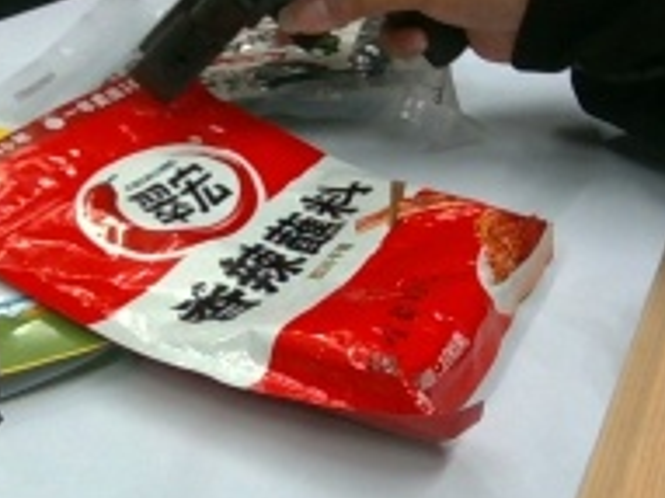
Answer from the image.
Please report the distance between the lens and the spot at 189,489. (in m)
The camera is 0.209m from the spot at 189,489.
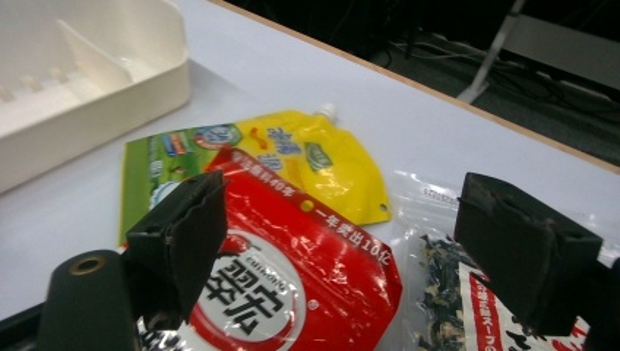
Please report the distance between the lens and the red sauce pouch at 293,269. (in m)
The camera is 0.191m from the red sauce pouch at 293,269.
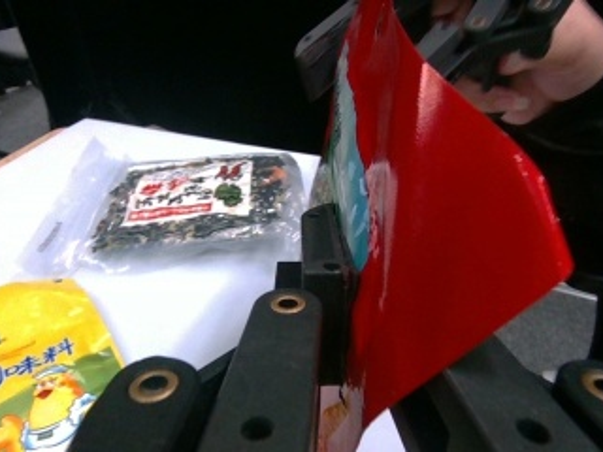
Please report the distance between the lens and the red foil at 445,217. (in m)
The camera is 0.059m from the red foil at 445,217.
